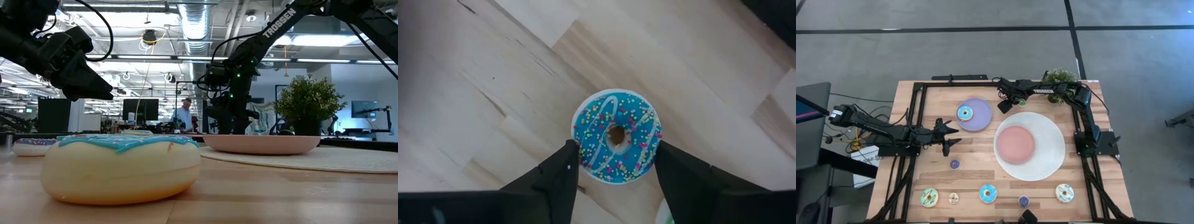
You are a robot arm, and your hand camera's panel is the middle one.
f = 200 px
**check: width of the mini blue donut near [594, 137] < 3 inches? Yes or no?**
Yes.

